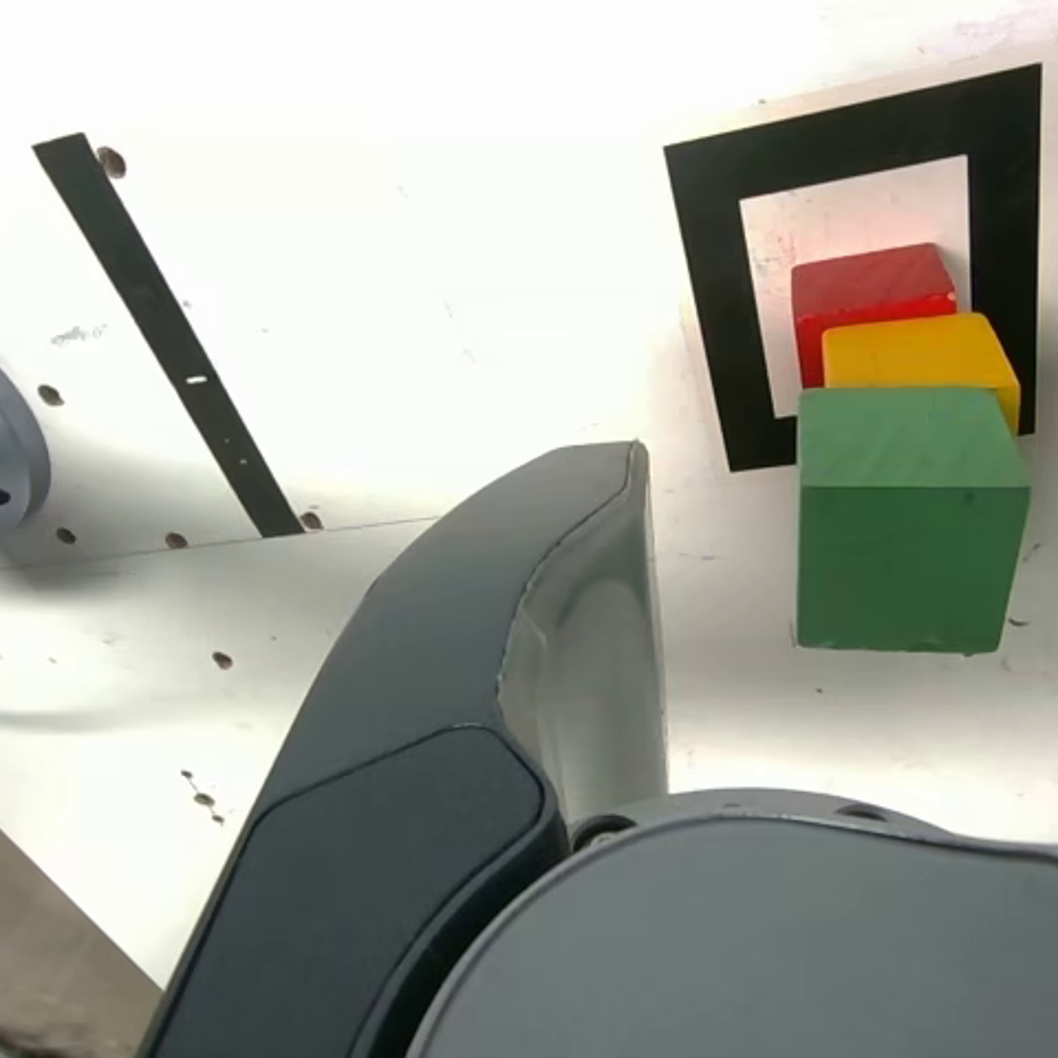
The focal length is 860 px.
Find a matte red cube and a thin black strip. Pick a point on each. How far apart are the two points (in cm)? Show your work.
Matte red cube: at (887, 285), depth ≈ 22.4 cm
Thin black strip: at (67, 159), depth ≈ 26.3 cm
Offset across the image ≈ 24.7 cm
Depth offset = 26.3 - 22.4 = 3.9 cm
Straight-line distance = √(offset across the image² + depth offset²) = √(24.7² + 3.9²) = 25.0 cm
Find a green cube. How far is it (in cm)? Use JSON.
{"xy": [915, 486], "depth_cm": 15.4}
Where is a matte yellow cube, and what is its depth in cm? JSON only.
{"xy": [940, 351], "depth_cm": 19.8}
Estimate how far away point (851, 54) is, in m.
0.22
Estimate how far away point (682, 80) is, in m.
0.23
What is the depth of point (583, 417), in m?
0.29
